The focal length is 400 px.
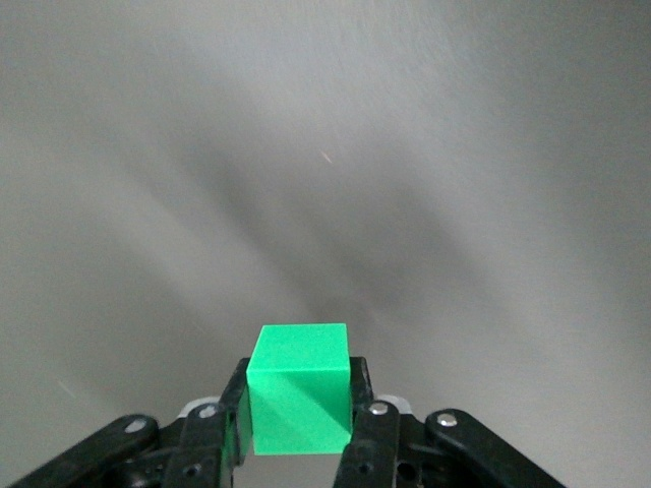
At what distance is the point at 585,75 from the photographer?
0.653ft

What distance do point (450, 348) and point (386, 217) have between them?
0.323ft

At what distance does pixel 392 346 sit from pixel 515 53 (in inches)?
7.19

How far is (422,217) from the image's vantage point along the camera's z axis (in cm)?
23.0

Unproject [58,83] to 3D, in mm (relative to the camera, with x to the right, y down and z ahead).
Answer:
(-153, -93, 221)

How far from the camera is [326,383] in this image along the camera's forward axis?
0.444 ft

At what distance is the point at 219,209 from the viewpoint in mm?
238

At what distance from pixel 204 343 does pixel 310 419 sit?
0.15 metres

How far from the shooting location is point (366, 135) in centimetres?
21.7

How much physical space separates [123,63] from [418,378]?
263mm

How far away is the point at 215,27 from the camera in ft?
0.68

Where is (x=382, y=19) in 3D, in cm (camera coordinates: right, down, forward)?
(2.8, -11.6, 19.8)

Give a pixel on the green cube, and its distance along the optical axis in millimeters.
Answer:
(299, 387), 136 millimeters

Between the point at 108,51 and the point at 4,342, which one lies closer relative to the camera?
the point at 108,51

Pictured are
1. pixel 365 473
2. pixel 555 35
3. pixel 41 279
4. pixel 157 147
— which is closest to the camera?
pixel 365 473

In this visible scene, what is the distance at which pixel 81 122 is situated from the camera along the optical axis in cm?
22.7

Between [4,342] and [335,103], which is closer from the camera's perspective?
[335,103]

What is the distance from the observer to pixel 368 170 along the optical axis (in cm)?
22.4
